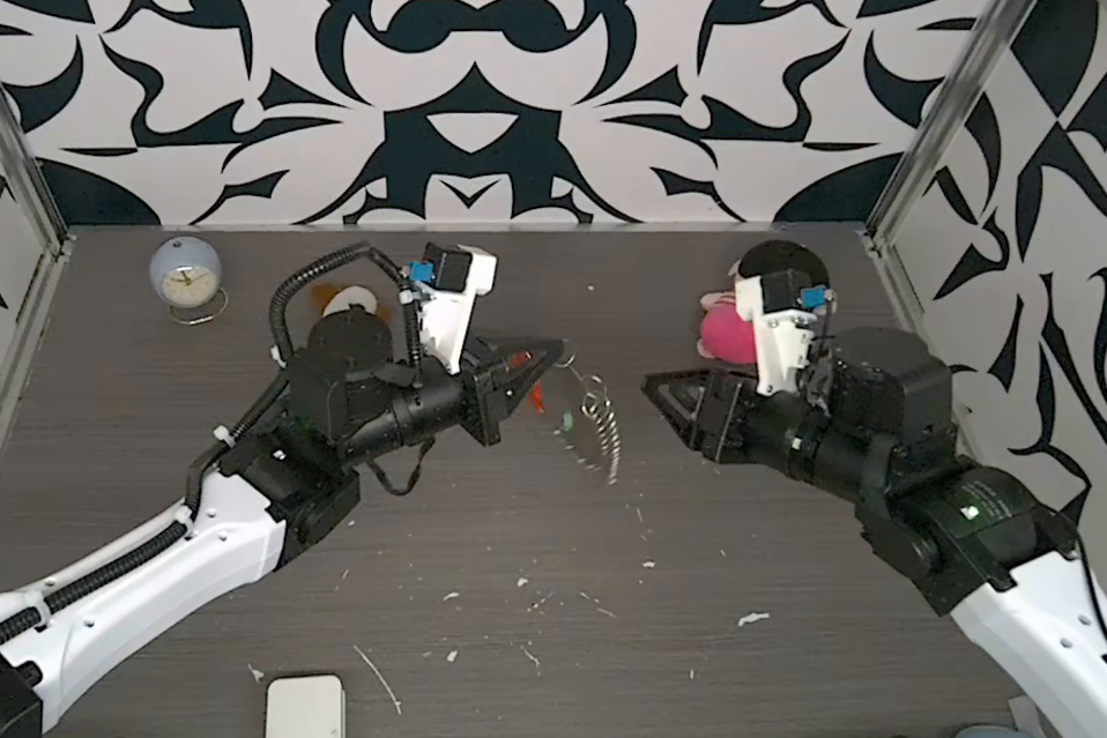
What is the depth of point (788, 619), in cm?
88.9
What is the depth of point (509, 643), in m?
0.88
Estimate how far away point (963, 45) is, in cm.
107.2
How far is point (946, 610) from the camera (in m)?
0.52
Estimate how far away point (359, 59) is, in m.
1.08
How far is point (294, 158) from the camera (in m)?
1.20
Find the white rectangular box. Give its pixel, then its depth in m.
(304, 715), 0.781 m
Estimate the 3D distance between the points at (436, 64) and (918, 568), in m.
0.79
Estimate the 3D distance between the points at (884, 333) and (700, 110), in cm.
65.1
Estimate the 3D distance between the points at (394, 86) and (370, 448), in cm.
62.0
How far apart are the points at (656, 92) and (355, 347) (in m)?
0.71
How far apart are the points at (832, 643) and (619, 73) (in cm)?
69.7
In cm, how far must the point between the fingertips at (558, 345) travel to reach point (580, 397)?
4.8
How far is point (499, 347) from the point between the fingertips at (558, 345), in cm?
7.0
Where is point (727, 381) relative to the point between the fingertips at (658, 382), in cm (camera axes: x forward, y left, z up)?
-10.1, -2.4, 0.8
